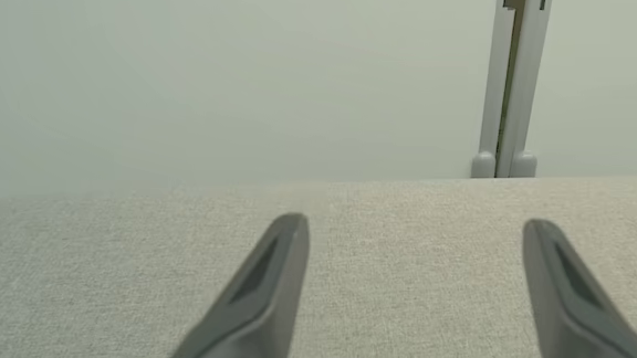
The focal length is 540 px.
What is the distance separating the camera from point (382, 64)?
0.797 m

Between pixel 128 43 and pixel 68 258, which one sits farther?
pixel 128 43

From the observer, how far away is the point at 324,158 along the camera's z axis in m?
0.859

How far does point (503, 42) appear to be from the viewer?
787mm

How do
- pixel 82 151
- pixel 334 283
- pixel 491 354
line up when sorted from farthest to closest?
pixel 82 151
pixel 334 283
pixel 491 354

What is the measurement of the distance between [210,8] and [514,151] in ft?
1.668

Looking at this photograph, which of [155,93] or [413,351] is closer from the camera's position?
[413,351]

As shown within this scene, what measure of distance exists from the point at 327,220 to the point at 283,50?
436mm

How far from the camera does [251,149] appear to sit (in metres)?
0.849

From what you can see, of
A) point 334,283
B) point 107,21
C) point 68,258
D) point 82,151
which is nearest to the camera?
point 334,283

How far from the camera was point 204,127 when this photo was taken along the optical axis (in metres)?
0.831

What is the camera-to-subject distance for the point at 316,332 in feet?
0.970

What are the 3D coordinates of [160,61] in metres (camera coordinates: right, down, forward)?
(-0.213, -0.161, 0.788)

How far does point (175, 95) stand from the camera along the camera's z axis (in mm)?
809

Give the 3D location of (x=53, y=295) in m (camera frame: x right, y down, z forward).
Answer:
(-0.157, 0.070, 0.342)

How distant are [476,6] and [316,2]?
226 millimetres

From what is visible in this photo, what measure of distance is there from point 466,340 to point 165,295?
0.178 m

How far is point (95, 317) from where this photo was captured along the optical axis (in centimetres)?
31.9

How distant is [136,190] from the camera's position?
47.5 cm

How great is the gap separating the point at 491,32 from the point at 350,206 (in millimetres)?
480

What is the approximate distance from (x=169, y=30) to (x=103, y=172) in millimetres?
242

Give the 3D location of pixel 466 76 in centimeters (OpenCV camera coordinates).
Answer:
(22.5, -15.6, 80.7)
